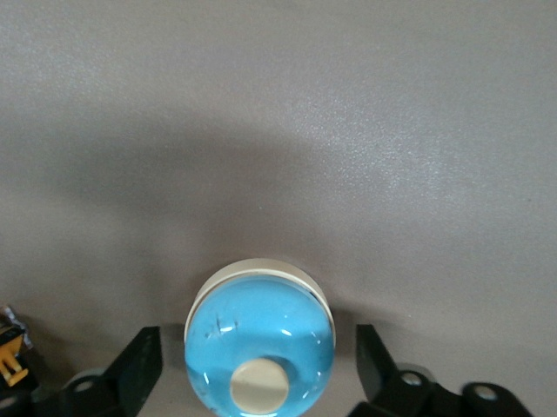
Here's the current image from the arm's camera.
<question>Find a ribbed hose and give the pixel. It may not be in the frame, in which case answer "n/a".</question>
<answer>n/a</answer>
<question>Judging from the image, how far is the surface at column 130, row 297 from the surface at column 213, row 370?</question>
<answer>5.7 centimeters</answer>
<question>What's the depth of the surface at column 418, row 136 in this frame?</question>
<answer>14.1 centimeters</answer>
